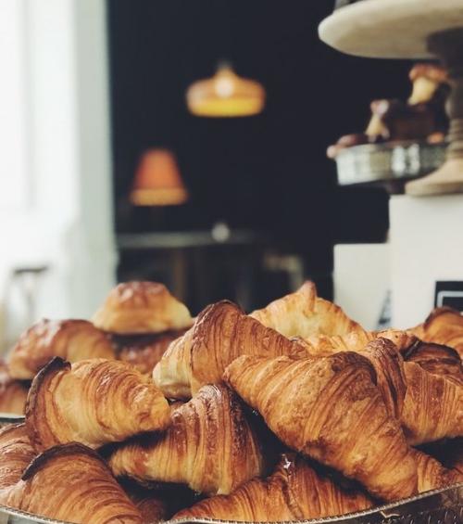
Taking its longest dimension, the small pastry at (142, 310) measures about 0.100 meters.
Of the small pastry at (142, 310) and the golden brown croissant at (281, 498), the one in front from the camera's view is the golden brown croissant.
